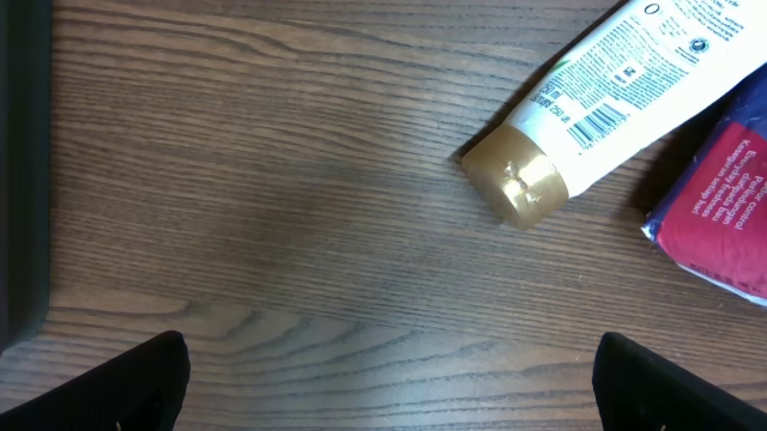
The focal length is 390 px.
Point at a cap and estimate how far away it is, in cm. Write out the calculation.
Location: (512, 172)
Edge pixels: (484, 140), (548, 213)
Apparent span = √((548 − 484)² + (213 − 140)²) = 97 px
Real span ≈ 4.4 cm
Depth = focal length × real span ÷ apparent span = 390 × 4.4 ÷ 97 = 17.7 cm
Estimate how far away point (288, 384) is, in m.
0.241
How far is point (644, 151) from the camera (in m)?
0.212
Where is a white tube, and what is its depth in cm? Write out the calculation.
Location: (672, 52)
Edge pixels: (582, 42), (656, 139)
Apparent span = √((656 − 582)² + (139 − 42)²) = 122 px
Real span ≈ 5.7 cm
Depth = focal length × real span ÷ apparent span = 390 × 5.7 ÷ 122 = 18.2 cm
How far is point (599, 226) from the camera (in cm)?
21.9
